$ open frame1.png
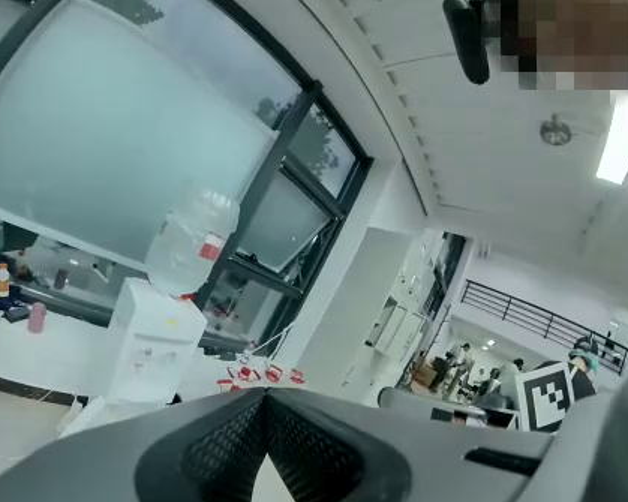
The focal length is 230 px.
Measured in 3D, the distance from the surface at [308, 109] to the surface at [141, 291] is 64.4 inches.
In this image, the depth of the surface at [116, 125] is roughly 33.2 inches.
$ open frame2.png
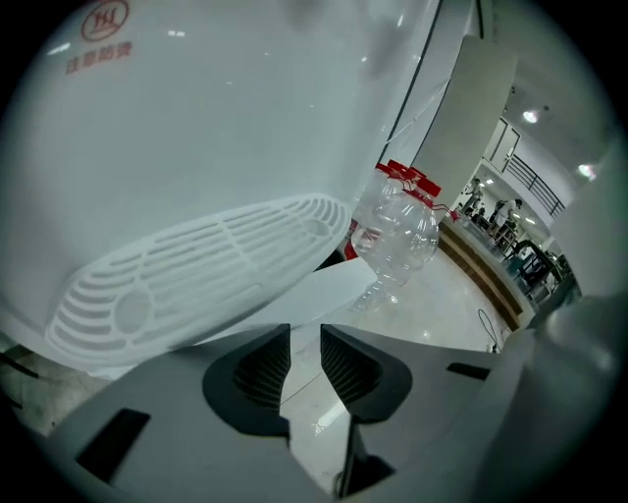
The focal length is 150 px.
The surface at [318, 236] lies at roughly 3.9 inches from the camera.
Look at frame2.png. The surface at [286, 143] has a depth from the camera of 3.2 inches.
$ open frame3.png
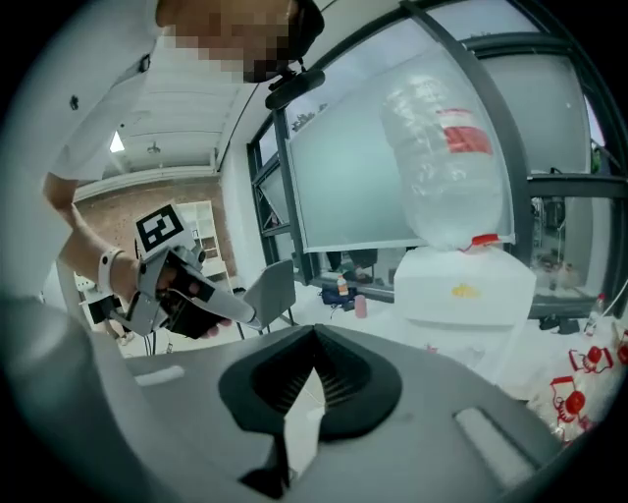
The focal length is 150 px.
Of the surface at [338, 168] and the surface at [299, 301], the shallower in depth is the surface at [338, 168].
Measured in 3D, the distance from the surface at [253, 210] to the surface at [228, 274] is 60.9 inches.
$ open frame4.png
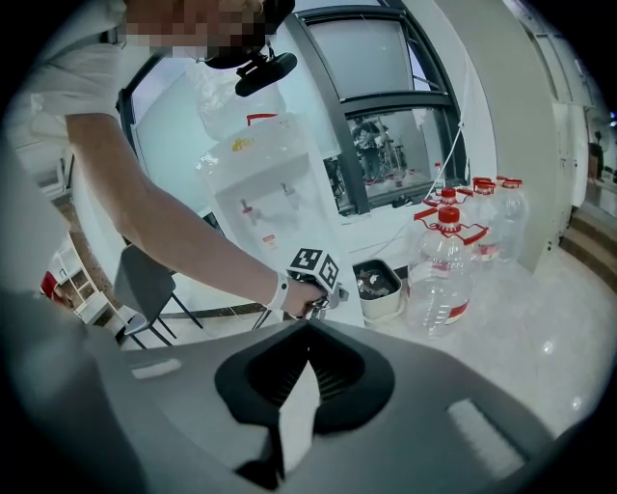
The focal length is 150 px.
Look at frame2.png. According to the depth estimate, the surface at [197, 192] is 2.5 inches from the camera.
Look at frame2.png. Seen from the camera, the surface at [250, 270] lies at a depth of 2.6 inches.
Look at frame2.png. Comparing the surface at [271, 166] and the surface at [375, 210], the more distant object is the surface at [375, 210].
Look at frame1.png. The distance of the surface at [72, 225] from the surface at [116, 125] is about 22.9 inches.
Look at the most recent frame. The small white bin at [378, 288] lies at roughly 24.3 inches from the camera.
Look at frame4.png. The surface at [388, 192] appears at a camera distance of 37.6 inches.
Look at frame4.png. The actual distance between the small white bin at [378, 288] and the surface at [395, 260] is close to 9.0 inches.
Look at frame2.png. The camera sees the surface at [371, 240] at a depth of 15.8 inches.
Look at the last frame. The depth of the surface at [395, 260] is 28.9 inches.
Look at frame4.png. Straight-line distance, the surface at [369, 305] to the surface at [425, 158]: 47.8 inches.
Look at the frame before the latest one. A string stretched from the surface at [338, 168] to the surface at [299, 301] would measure 46.6 inches.
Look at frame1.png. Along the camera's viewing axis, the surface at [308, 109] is 62.9 inches out.
